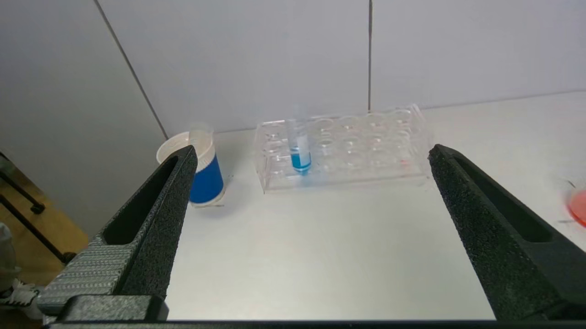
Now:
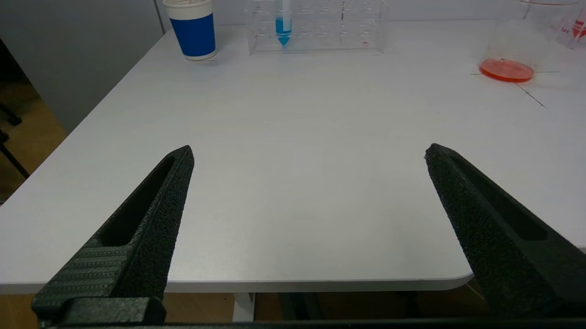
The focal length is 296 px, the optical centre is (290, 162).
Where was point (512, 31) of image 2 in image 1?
out of view
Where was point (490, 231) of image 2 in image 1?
on the gripper
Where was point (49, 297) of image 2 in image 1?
on the gripper
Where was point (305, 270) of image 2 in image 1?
out of view
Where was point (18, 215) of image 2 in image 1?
out of view
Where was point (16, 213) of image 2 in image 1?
out of view
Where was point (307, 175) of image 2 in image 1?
out of view
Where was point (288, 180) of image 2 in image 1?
out of view
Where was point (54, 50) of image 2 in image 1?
[61, 169]
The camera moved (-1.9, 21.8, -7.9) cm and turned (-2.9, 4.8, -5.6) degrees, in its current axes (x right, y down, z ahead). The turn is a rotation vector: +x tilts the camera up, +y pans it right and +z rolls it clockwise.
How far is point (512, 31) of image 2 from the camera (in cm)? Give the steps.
In image 1: out of view, so can't triangulate
Depth by eye ≈ 40.2 cm
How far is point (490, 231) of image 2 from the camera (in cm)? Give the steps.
In image 1: it moves with the camera, so can't triangulate
Depth by eye ≈ 8.1 cm
